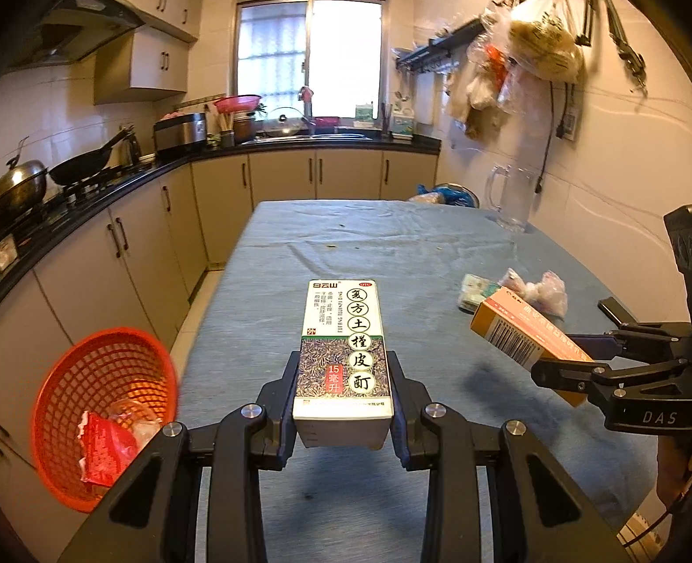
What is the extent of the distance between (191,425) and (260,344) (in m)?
0.10

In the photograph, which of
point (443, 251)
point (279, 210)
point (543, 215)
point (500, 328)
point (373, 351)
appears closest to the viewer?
point (373, 351)

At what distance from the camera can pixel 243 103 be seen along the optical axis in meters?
1.39

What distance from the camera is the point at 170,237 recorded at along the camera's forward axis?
3.625 feet

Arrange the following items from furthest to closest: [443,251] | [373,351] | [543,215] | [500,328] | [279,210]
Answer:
[543,215] > [279,210] > [443,251] > [500,328] > [373,351]

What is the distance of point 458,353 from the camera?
0.772 ft

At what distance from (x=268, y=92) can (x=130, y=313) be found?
1774mm

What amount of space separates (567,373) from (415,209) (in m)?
0.51

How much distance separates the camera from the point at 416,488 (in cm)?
13.1

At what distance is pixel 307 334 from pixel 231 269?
0.26m

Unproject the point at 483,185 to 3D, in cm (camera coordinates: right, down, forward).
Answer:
(59.8, -42.2, 101.8)

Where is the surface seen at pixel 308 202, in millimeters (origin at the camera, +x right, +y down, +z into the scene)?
(-83, -173, 572)

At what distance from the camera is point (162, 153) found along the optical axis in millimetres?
1161

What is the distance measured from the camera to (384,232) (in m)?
0.46

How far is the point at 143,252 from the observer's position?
0.86m

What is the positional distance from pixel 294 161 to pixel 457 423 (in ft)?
4.87

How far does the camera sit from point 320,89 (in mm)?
1606

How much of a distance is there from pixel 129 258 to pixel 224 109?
3.940 ft

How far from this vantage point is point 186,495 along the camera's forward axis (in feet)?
0.15

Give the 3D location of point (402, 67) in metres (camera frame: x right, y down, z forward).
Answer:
(0.404, -1.520, 1.443)

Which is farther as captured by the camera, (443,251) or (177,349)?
(177,349)

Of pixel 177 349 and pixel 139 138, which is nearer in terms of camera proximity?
pixel 177 349
